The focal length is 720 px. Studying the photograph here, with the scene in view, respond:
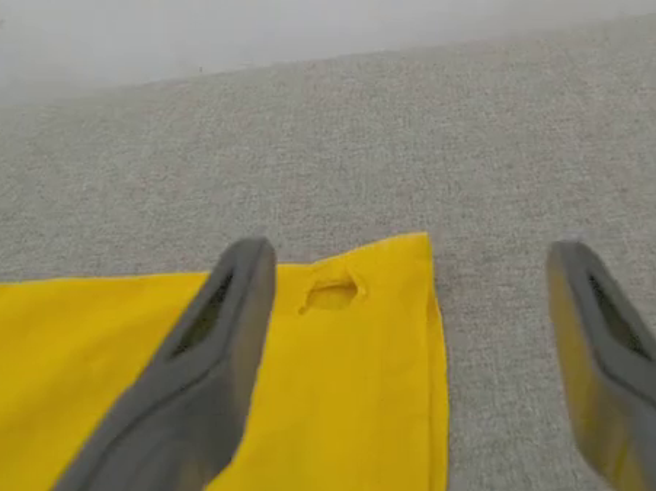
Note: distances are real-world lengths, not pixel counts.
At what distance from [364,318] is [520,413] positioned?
5.3 centimetres

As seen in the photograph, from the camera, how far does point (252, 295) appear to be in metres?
0.102

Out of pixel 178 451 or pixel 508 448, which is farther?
pixel 508 448

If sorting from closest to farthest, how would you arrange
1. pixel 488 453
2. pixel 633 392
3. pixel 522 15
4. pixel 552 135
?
pixel 633 392 → pixel 488 453 → pixel 552 135 → pixel 522 15

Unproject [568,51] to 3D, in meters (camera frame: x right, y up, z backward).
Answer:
(0.113, 0.092, -0.326)

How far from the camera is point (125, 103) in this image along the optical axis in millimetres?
367

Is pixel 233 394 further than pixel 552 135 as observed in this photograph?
No

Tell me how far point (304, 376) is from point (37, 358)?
0.083 metres

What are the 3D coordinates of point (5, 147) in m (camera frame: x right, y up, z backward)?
(-0.147, 0.046, -0.349)

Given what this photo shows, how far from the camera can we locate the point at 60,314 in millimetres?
236

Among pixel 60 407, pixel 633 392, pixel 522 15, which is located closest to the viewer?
pixel 633 392

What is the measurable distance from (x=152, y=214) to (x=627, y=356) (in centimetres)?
22.1

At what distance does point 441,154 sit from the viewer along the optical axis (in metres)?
0.275

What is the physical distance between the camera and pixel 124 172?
0.308 m

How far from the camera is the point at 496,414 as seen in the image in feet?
0.609

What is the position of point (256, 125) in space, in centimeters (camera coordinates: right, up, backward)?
(-3.0, 5.3, -32.0)

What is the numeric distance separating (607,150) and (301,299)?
128 millimetres

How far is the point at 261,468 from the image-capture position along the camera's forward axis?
0.184 metres

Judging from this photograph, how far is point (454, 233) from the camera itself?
0.781 feet

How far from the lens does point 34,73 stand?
522 mm

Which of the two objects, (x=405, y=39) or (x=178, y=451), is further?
(x=405, y=39)

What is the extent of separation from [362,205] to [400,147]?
0.039 meters
